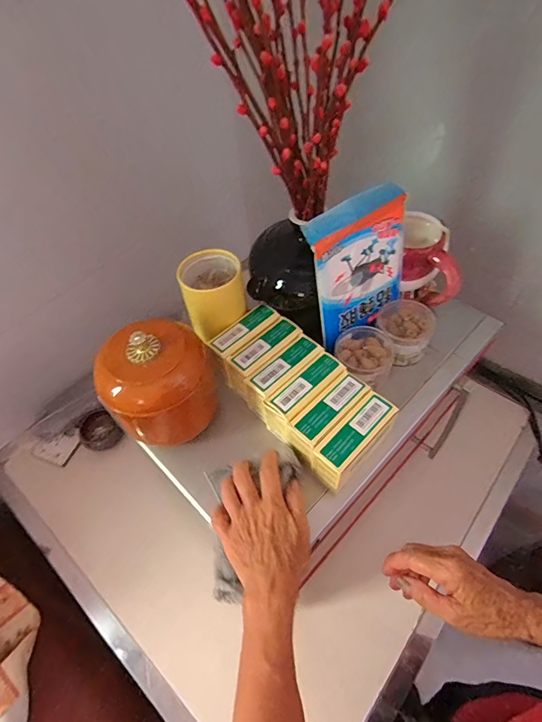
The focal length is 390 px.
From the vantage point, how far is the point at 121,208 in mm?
648

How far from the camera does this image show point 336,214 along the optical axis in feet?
1.476

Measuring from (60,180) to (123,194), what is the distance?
0.296ft

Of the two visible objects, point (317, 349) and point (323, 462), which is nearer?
point (323, 462)

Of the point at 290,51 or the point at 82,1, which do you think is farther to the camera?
the point at 82,1

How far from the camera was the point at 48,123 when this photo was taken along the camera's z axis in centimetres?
56.2

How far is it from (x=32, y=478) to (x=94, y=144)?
0.636 meters

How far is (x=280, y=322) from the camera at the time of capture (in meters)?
0.528

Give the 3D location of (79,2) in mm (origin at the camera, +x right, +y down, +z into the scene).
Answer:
(-238, -443, 487)

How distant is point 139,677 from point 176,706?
7.3cm

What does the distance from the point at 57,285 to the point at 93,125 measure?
0.277 m

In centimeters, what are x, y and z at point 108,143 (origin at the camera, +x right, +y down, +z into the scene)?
(-24.6, -32.8, 59.1)

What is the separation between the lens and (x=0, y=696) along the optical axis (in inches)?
22.12

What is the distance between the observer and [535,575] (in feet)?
3.339

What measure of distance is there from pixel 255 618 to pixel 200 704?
0.373 metres

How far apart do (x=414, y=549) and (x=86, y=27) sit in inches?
28.87

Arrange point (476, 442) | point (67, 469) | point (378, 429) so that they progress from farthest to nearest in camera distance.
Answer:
point (476, 442) → point (67, 469) → point (378, 429)

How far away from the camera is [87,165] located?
60.1 centimetres

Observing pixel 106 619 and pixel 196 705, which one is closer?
pixel 196 705

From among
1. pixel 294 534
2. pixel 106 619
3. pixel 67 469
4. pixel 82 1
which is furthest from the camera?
pixel 67 469

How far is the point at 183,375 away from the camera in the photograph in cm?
43.7

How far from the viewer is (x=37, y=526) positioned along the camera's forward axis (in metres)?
0.739

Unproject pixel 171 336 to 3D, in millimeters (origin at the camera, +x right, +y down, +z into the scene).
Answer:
(-110, -27, 434)
